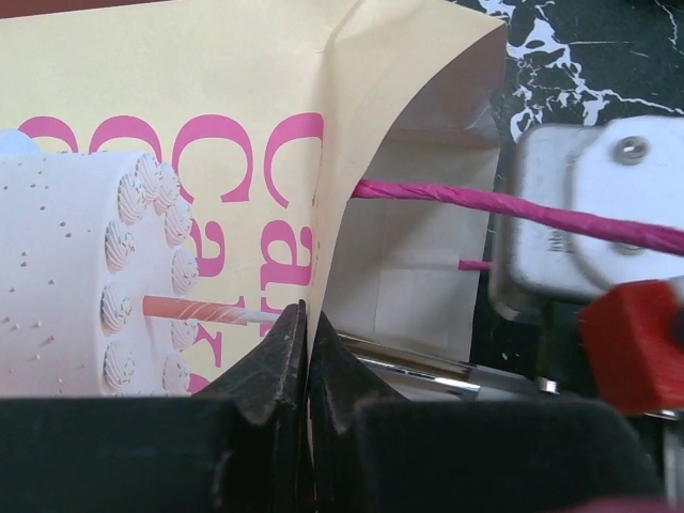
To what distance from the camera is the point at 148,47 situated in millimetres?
175

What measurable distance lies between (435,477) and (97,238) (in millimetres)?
135

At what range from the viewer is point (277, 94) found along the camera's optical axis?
16.4 centimetres

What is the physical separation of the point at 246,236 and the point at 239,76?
0.059 metres

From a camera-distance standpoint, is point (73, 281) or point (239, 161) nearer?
point (73, 281)

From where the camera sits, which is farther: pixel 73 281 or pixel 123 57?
pixel 123 57

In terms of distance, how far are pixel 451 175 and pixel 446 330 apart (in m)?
0.085

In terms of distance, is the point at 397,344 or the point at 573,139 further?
the point at 397,344

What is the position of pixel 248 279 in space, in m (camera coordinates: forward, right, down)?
(0.168, -0.034, 0.008)

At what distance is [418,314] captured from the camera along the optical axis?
0.261 metres

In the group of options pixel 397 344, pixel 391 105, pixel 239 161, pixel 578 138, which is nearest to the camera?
pixel 578 138

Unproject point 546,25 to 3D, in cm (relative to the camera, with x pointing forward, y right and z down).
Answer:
(26.9, 11.6, -13.1)

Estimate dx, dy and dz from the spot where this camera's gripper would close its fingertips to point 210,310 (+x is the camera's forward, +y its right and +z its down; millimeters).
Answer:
(16, -36, -1)

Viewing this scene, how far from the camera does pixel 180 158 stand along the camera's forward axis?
168 mm

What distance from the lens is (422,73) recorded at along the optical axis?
0.419 ft

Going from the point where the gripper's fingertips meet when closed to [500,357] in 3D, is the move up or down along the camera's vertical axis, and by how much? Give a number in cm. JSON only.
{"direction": "down", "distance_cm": 3.6}

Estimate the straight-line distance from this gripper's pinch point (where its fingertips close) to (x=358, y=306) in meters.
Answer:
0.114

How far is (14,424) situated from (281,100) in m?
0.148

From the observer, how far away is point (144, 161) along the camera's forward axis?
0.499ft

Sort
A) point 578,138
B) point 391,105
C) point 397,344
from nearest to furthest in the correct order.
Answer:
point 578,138
point 391,105
point 397,344

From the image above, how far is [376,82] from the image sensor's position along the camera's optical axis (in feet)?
0.442

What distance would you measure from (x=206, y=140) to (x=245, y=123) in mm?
16

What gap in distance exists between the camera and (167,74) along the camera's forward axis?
6.79 inches

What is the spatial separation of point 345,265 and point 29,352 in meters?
0.161

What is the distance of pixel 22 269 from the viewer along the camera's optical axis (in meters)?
0.136

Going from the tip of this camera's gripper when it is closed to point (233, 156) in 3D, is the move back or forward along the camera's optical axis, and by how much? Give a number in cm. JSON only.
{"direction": "forward", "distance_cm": 2.0}

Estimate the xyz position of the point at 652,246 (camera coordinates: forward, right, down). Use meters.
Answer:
(0.081, 0.052, -0.002)
